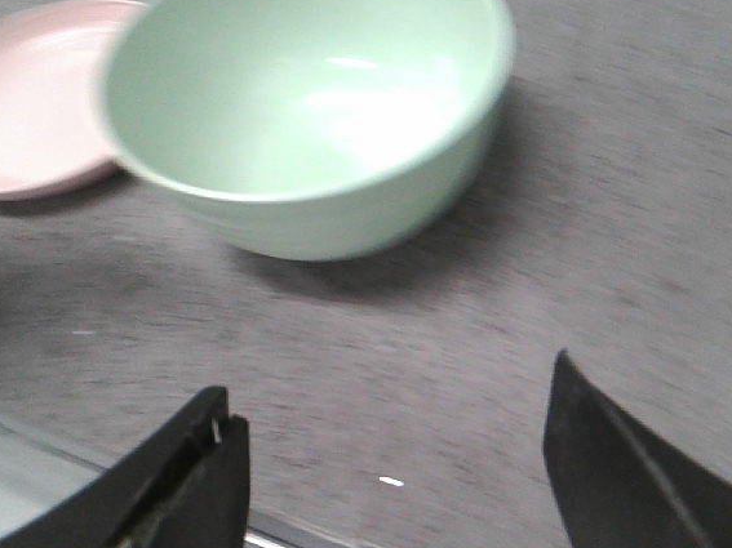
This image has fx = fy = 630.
**Which is at less depth: point [656, 243] or point [40, 139]?**
Point [656, 243]

**Could you estimate how far point [261, 274] is from the camera?**
13.6 inches

**Which is the more faraway one, point [677, 32] or point [120, 293]?**
Point [677, 32]

**How far does the camera sit from point [363, 59]?**
15.4 inches

**What's the range from the camera to point [509, 111]?**
15.4 inches

**How far do you reckon point [363, 59] is from point [656, 243]?**
7.9 inches

